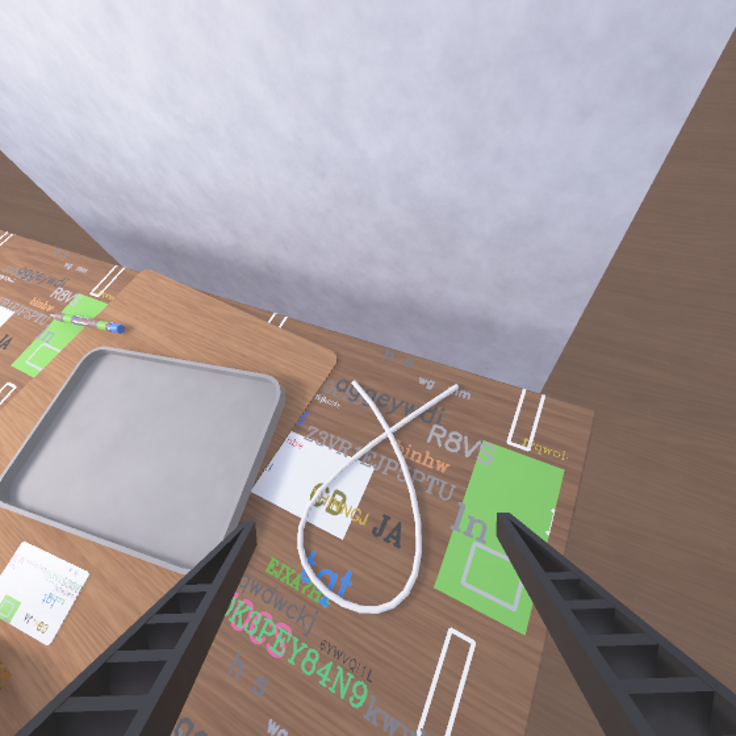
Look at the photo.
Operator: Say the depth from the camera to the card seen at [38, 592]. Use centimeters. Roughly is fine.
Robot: 32 cm or so.
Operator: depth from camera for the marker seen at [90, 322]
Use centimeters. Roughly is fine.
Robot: 45 cm or so.
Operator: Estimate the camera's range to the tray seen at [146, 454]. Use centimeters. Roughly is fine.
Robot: I'd say 36 cm.
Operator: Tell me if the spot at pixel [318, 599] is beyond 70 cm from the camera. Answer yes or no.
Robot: no
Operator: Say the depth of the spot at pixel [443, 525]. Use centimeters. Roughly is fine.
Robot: Approximately 29 cm.
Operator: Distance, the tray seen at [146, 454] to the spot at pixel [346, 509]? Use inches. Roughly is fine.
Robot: It's about 8 in.
